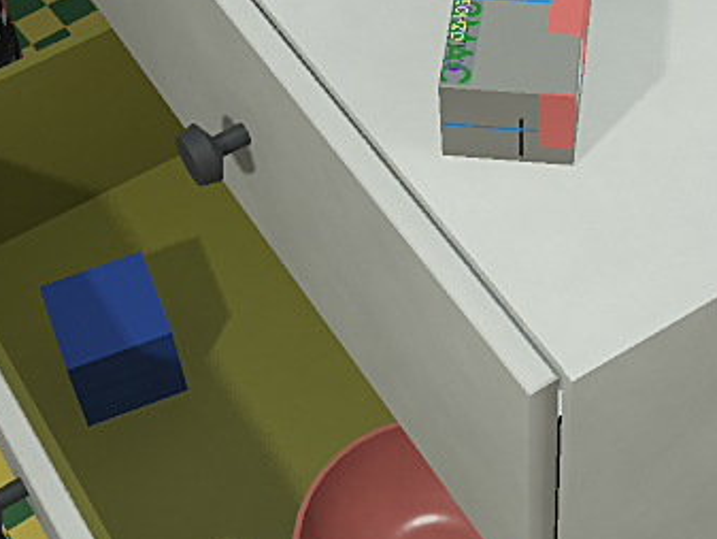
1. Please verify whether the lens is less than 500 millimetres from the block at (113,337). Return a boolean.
false
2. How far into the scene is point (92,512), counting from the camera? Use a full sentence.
The depth of point (92,512) is 780 millimetres.
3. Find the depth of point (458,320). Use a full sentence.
In camera coordinates, point (458,320) has a depth of 600 millimetres.
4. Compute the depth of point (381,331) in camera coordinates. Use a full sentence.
In this image, the depth of point (381,331) is roughly 700 millimetres.
